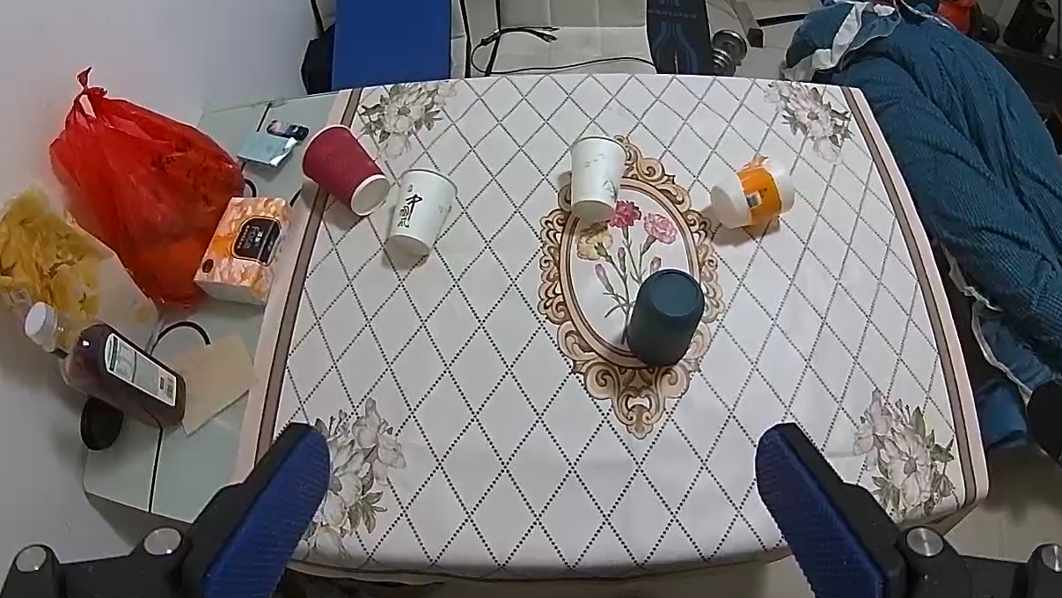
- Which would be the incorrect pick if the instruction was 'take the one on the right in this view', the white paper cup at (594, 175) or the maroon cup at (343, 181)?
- The maroon cup
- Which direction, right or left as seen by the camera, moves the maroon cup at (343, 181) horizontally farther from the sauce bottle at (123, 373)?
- Right
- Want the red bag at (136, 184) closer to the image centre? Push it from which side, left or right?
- Left
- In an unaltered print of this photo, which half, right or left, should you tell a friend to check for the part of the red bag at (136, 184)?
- Left
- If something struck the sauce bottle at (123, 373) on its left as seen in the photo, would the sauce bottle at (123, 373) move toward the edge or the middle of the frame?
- The middle
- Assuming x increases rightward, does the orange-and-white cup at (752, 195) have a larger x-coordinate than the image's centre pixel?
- Yes
